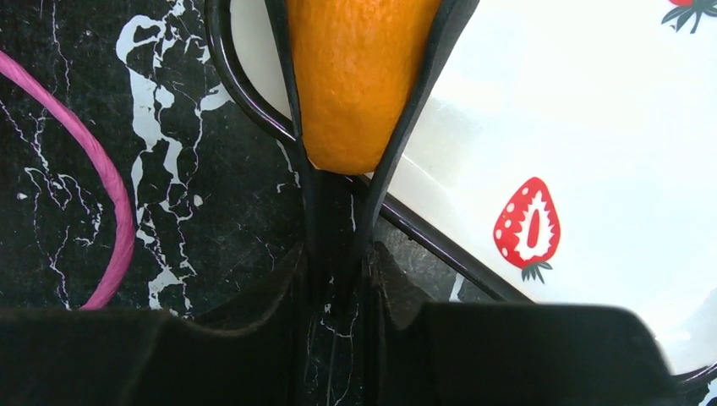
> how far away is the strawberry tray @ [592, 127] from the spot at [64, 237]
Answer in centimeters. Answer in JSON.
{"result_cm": 22.7}
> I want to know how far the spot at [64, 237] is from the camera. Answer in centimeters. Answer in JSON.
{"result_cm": 15.4}
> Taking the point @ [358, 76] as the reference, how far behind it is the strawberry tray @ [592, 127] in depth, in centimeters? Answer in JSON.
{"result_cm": 6.1}
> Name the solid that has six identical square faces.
A cube
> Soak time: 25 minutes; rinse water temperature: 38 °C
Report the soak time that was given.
25 minutes
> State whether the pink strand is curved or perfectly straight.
It is curved
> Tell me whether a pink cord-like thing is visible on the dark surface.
Yes, it is
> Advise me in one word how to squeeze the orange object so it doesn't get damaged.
Gently
